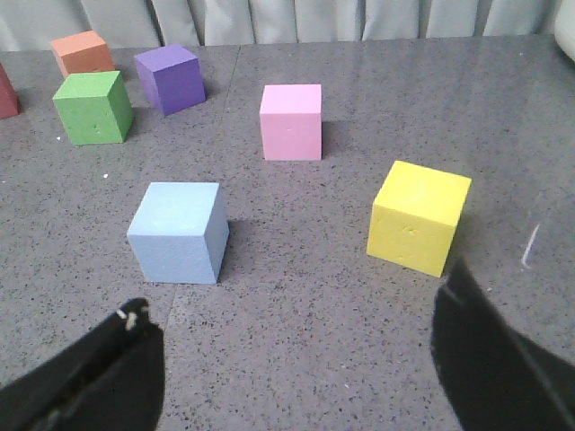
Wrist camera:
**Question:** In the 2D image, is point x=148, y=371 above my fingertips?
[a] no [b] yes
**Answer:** a

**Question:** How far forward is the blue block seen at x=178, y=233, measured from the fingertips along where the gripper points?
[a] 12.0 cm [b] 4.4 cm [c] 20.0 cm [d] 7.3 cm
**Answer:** c

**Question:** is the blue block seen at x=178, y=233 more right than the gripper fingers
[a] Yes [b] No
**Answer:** b

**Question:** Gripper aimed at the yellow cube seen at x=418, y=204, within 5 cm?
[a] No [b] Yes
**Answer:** a

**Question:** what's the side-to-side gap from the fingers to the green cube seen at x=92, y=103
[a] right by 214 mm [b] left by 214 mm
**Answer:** b

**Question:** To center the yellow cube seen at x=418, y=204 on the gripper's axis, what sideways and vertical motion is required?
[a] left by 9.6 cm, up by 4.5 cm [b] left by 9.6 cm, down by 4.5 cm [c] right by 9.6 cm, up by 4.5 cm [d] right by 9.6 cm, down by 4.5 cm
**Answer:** d

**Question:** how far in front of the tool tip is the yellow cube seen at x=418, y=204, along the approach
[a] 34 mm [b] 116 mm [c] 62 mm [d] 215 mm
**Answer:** d

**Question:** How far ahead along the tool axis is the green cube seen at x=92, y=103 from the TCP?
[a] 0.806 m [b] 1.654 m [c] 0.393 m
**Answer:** c

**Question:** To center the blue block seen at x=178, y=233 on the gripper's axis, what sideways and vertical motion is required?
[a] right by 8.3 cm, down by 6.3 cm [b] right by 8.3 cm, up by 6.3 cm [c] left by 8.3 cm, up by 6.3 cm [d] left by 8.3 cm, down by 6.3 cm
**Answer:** d

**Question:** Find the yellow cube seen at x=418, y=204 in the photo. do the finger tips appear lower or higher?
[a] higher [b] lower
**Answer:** b

